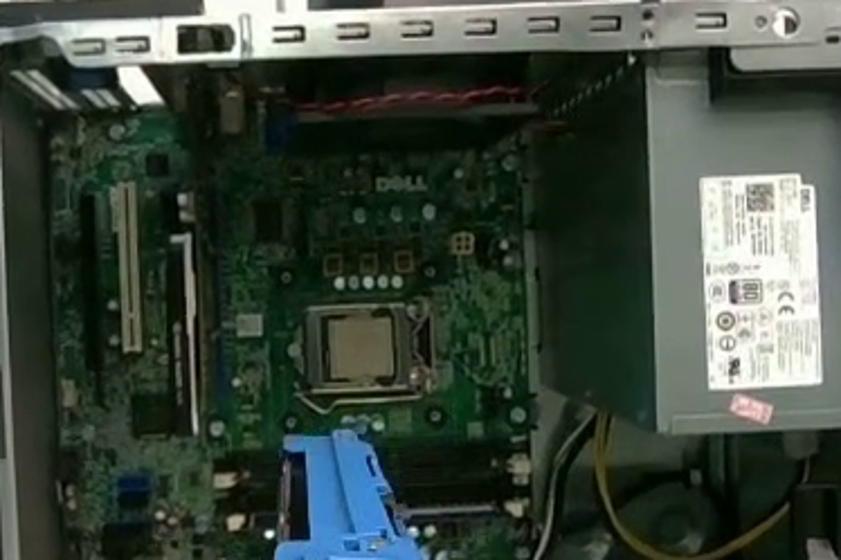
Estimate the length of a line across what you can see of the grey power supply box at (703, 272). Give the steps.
Real span ~ 13.7 cm
Endpoints: (699, 54), (706, 432)
Span in pixels = sqrt((706 - 699)**2 + (432 - 54)**2) = 378 px
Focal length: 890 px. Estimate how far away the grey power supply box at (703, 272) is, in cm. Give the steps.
Depth = focal length * real span / span in pixels = 890 * 13.7 / 378 = 32.3 cm
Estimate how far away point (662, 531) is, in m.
0.470
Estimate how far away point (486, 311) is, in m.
0.462
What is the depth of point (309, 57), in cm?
30.4
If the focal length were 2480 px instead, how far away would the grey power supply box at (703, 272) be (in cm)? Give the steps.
Depth = focal length * real span / span in pixels = 2480 * 13.7 / 378 = 89.9 cm
